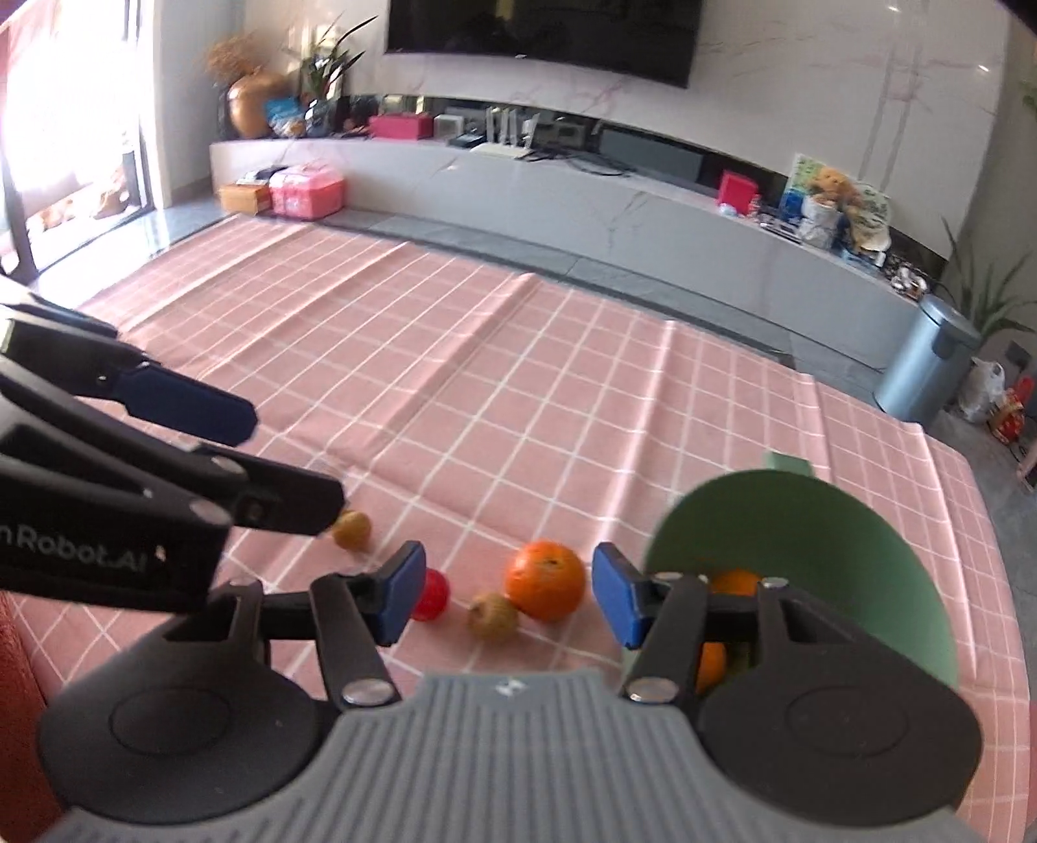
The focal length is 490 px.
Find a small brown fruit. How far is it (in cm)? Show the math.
Pixel: (491, 616)
Opposite edges: (467, 617), (518, 617)
Size in the image = 518 - 467 = 51 px
Physical size ≈ 2.5 cm
Distance from the camera = focal length × physical size / size in the image = 490 × 2.5 / 51 = 24.0 cm
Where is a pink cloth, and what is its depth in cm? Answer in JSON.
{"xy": [484, 408], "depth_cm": 37.0}
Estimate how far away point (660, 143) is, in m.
1.52
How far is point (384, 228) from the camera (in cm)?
169.4
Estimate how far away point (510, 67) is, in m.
1.48
